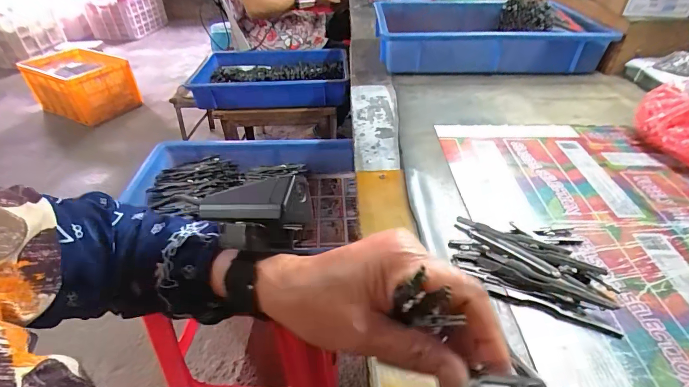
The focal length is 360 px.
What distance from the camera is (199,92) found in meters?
0.938

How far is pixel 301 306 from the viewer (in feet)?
0.599

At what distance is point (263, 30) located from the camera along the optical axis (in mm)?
1229

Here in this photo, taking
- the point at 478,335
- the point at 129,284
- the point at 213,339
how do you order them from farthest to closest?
the point at 213,339, the point at 129,284, the point at 478,335

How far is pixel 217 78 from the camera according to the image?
1071 mm

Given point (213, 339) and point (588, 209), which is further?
point (213, 339)

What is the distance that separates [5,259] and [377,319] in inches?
8.33

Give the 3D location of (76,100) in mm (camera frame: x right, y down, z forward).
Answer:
(-1369, -476, 1813)

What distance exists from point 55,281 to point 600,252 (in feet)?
1.456

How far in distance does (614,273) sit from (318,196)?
475mm

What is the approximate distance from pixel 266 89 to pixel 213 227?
720 mm

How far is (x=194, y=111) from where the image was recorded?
176.5 centimetres

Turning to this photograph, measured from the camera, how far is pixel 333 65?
1090 millimetres

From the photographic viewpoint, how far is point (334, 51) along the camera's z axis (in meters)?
1.112

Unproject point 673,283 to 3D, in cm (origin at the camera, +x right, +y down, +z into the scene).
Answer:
(28.6, 7.8, 30.9)

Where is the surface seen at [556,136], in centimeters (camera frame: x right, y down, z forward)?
(29.8, -8.0, 50.0)

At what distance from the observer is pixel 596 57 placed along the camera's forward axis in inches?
25.87

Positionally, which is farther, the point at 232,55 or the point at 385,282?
the point at 232,55

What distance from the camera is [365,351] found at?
0.176 meters

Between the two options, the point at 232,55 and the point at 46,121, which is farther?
the point at 46,121

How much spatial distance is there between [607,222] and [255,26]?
3.903ft

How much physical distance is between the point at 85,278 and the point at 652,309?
437 millimetres

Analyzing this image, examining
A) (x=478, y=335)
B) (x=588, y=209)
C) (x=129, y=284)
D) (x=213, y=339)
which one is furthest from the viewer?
(x=213, y=339)
